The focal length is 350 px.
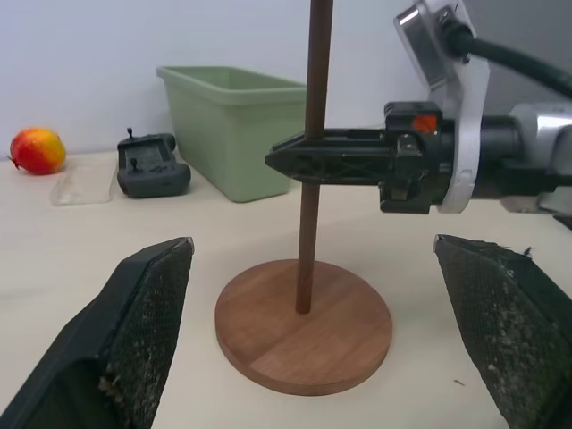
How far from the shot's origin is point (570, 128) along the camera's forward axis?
0.556 ft

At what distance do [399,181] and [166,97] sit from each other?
1.827 ft

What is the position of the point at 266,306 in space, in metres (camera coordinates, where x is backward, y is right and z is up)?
(-0.288, -0.014, -0.074)

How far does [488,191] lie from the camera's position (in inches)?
7.45

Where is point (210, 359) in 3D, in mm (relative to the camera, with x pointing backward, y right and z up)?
(-254, -53, -104)

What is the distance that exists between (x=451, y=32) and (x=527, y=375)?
14.3 cm

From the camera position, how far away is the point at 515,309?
0.068 meters

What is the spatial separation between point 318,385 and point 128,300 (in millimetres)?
195

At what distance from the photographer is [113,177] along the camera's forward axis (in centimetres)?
53.9

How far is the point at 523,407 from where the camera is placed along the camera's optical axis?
2.61 inches

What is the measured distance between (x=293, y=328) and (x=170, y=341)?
19.7cm

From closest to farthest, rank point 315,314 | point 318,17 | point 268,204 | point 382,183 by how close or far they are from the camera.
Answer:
point 318,17
point 382,183
point 315,314
point 268,204

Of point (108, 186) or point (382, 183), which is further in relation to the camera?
point (108, 186)

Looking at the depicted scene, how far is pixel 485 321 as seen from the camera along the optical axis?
0.253 feet

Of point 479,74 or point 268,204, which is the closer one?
point 479,74

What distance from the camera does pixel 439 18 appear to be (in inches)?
6.14

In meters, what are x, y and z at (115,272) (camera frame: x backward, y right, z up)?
(-0.073, -0.035, -0.012)

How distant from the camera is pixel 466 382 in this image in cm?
24.5

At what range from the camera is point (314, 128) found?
0.654ft

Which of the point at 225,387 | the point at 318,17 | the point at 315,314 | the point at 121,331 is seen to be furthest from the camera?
the point at 315,314

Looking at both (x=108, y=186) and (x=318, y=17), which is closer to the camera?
(x=318, y=17)

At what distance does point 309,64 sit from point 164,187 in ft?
1.136

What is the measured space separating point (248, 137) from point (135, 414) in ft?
1.285
